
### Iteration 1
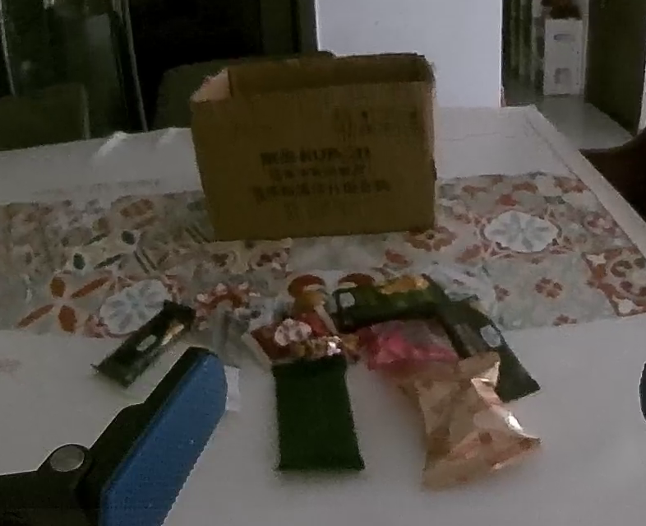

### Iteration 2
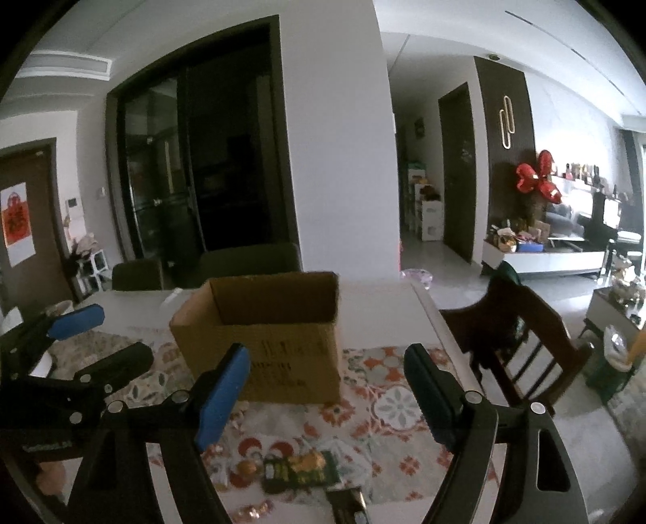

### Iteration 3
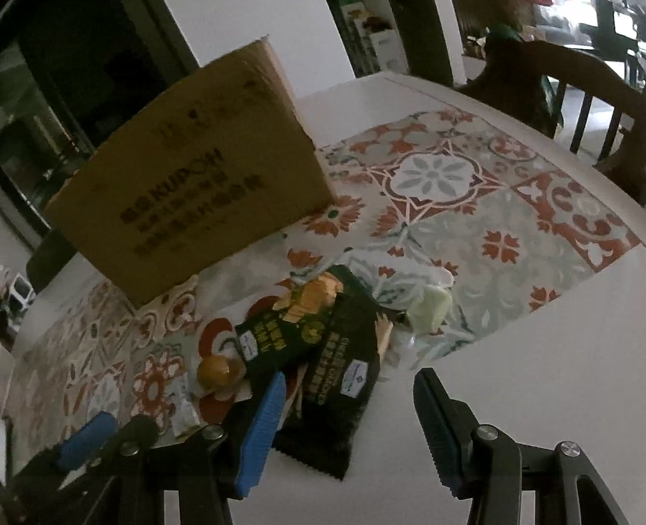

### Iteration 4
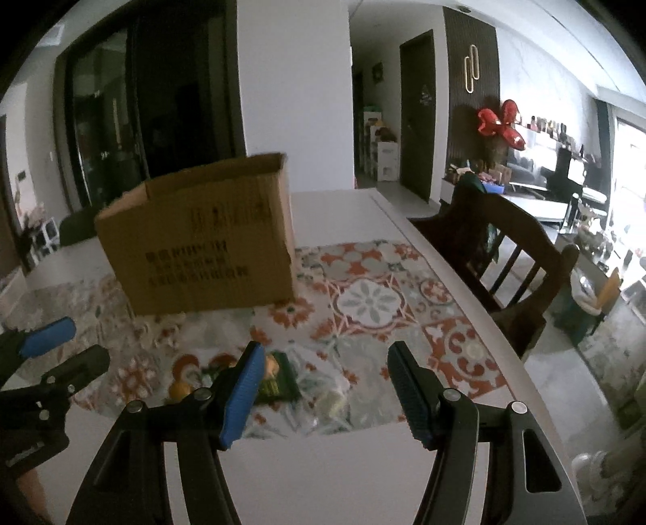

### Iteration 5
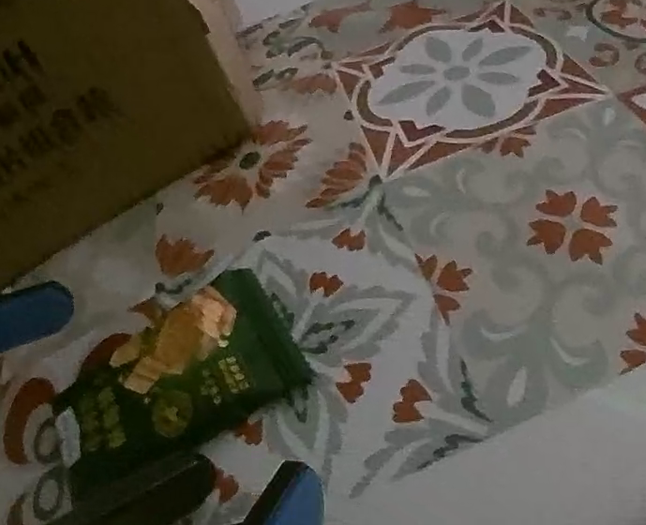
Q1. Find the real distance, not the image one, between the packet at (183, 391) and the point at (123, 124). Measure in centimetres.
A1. 11.6 centimetres.

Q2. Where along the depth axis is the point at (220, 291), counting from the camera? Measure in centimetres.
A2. 18.3 centimetres.

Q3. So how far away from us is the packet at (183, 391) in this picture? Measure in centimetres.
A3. 15.9 centimetres.

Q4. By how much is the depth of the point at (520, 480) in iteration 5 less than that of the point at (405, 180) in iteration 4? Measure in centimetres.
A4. 295.5 centimetres.

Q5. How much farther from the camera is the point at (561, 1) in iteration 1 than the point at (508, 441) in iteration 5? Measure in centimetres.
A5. 303.5 centimetres.

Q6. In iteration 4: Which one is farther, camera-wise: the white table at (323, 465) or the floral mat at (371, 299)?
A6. The floral mat.

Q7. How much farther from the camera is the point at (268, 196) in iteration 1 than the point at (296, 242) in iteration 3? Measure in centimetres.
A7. 25.1 centimetres.

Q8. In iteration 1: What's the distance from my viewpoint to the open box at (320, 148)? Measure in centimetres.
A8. 45.5 centimetres.

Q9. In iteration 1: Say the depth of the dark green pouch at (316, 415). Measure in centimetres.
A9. 30.9 centimetres.

